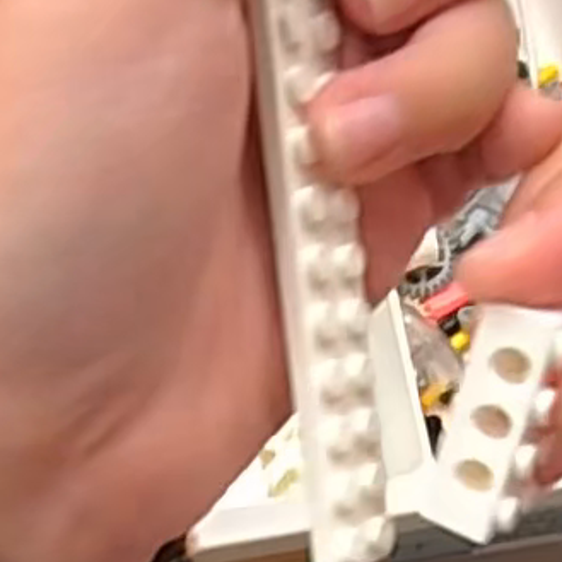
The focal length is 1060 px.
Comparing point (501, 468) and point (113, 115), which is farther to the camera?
point (501, 468)

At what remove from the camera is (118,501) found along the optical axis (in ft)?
0.442

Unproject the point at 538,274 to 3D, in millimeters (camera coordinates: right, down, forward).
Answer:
(31, -1, 130)

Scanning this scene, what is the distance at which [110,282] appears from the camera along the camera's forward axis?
0.120 metres

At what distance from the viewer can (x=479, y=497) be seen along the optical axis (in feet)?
0.452

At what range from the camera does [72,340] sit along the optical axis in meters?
0.120

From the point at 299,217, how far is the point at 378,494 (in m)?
0.042

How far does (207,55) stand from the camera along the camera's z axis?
0.395 feet

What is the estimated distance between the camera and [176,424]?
13.5 cm

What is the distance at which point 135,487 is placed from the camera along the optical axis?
135 mm

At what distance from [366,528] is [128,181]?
6.3 centimetres

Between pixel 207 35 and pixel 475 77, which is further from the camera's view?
pixel 475 77

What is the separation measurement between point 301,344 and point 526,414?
0.031m

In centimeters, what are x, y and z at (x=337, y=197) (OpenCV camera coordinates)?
(0.8, -1.1, 15.1)

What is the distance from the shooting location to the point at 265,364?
5.81 inches

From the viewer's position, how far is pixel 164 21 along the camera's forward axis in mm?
117

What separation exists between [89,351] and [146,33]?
0.116 ft

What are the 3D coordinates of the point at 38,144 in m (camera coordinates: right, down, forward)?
(-0.026, -0.014, 0.115)

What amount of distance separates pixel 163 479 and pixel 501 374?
45 mm

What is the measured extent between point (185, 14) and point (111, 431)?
4.9cm

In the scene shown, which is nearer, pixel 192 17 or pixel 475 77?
pixel 192 17
